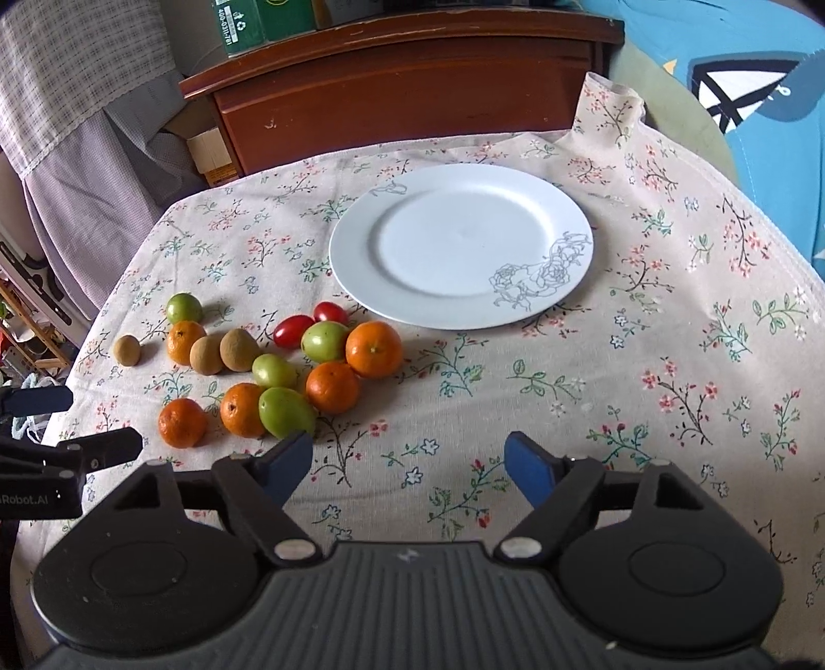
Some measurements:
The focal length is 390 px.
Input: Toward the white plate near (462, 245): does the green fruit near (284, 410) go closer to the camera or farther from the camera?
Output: Farther.
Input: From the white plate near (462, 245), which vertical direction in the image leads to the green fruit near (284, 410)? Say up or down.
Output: Down.
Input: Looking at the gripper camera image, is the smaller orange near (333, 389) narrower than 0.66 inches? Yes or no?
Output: No.
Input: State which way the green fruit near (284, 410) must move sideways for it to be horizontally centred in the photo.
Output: Right.
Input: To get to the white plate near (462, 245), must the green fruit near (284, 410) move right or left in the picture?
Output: Right.
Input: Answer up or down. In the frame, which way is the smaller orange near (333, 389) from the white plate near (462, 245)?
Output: Down.
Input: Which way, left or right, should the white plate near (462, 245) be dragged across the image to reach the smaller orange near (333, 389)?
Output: Left.
